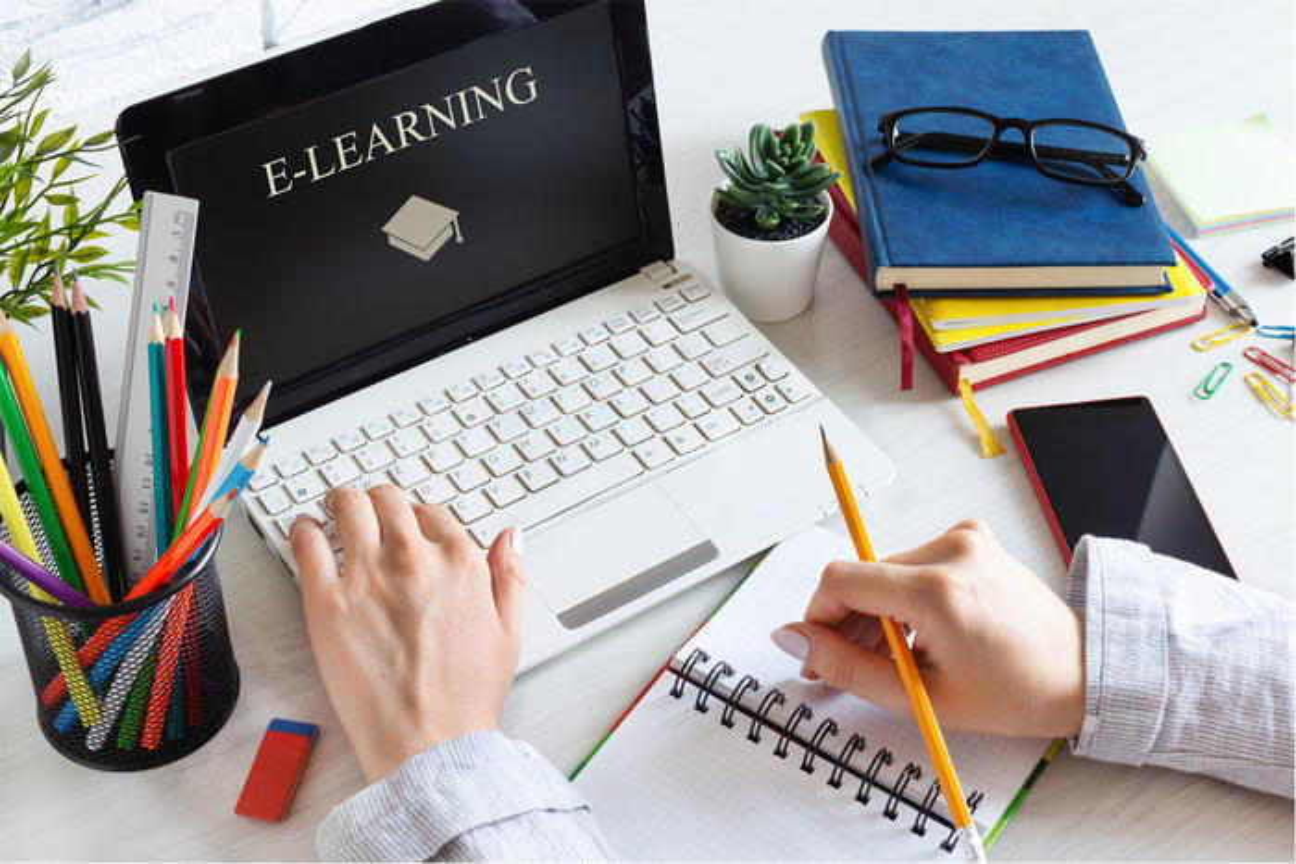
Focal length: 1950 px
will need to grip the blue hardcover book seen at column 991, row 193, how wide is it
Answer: roughly 14.6 centimeters
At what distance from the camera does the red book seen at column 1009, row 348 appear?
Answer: roughly 84.7 centimeters
